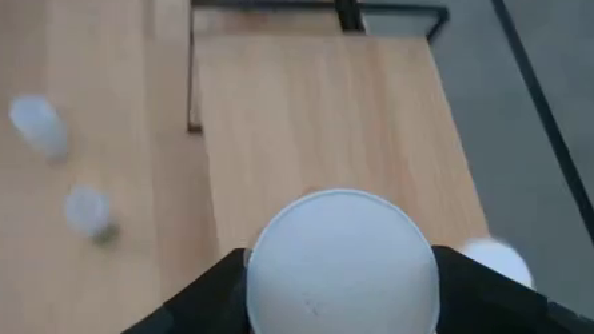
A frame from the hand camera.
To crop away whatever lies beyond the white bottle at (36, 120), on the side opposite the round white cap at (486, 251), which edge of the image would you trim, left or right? left
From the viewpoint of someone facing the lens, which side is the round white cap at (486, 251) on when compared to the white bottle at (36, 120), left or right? left
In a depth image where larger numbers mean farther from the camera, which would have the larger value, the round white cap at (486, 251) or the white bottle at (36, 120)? the white bottle
